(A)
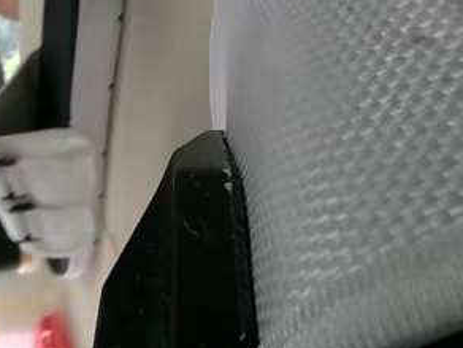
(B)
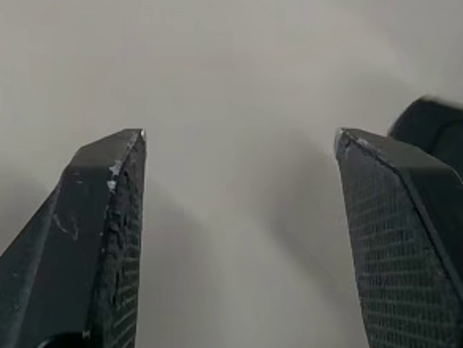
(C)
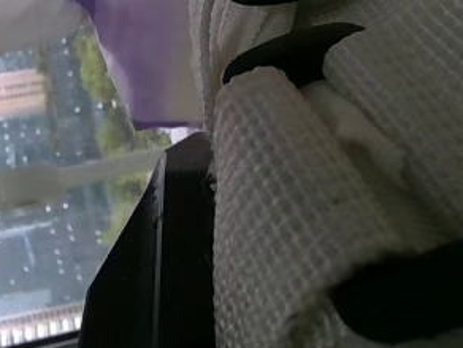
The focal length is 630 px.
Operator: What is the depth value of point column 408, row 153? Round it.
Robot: 6 cm
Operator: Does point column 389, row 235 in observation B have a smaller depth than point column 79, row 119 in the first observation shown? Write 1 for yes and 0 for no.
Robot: 1
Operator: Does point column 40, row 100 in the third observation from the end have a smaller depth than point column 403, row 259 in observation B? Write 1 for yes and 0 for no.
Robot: 0
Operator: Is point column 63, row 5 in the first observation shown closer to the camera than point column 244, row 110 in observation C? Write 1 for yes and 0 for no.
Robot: 0
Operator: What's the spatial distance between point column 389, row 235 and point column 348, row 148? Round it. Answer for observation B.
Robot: 2 cm
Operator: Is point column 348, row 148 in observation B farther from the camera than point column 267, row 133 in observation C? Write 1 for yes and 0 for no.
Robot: 1
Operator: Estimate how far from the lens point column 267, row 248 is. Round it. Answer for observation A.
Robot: 6 cm
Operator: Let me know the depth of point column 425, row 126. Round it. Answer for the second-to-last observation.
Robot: 13 cm
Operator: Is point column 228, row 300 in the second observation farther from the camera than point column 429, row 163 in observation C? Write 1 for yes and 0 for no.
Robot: 1
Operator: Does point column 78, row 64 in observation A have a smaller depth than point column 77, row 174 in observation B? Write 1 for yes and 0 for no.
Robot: 0
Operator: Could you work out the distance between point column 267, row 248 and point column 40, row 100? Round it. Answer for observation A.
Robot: 37 cm
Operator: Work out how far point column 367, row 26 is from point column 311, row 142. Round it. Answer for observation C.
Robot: 2 cm
